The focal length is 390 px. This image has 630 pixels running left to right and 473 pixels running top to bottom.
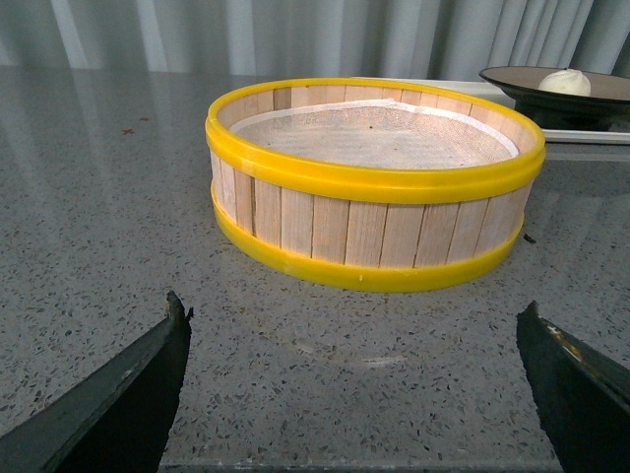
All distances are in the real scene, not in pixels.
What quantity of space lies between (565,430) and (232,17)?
73.7cm

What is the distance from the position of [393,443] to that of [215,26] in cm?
73.1

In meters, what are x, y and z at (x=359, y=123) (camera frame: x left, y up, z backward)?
(-0.041, 0.107, -0.356)

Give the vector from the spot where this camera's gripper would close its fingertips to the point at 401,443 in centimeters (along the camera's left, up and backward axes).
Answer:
(-2.1, -4.8, -3.4)

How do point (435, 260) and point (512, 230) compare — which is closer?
point (435, 260)

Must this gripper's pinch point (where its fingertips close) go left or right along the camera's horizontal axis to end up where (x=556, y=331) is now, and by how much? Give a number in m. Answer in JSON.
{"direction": "right", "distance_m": 0.046}

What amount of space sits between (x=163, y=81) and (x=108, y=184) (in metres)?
0.412

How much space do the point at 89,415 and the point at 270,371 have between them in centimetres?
10.0

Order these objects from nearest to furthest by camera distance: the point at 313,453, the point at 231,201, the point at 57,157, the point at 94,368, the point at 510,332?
the point at 313,453
the point at 94,368
the point at 510,332
the point at 231,201
the point at 57,157

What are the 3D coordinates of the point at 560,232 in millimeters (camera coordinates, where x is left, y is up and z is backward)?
(-168, 7, -267)

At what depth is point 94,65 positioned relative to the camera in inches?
26.73

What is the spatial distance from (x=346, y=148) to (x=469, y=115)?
0.105m

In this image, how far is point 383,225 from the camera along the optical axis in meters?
0.183

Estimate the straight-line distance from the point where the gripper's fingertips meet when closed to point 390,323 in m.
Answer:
0.090

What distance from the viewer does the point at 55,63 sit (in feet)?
2.264

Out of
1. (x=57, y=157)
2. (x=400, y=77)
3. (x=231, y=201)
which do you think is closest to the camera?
(x=231, y=201)

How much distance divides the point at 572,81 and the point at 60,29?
762 millimetres

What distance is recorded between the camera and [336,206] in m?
0.182

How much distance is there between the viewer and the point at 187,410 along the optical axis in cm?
14.3

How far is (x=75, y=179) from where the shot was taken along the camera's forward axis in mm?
301

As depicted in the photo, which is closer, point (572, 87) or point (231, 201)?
point (231, 201)

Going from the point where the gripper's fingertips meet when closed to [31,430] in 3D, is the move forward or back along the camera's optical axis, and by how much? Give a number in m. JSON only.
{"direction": "back", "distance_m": 0.041}

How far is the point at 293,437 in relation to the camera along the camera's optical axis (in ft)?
0.446

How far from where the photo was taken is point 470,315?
0.632 ft

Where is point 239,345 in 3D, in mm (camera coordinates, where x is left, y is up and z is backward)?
(32, -44, -170)

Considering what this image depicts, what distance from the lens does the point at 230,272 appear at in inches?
8.37

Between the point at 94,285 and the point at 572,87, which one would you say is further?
the point at 572,87
